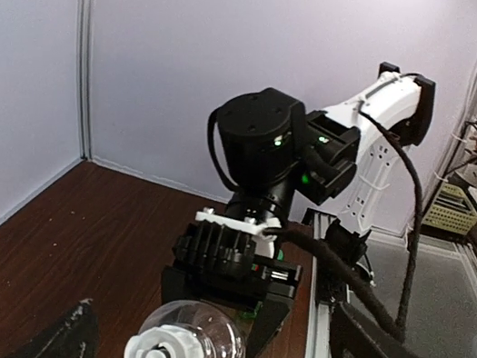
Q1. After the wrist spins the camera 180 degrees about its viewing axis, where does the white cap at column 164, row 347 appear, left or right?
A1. Right.

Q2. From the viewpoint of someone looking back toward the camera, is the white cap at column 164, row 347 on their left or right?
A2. Right.

